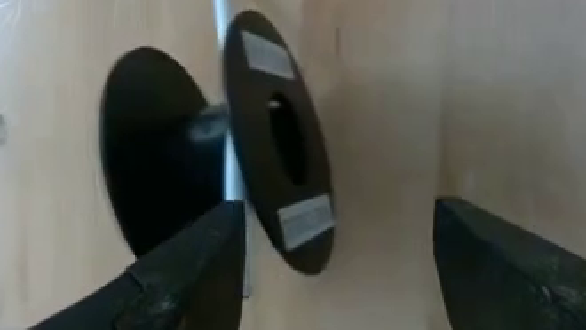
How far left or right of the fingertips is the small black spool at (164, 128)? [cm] 3.9 left
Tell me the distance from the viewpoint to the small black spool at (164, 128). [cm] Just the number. 14.1
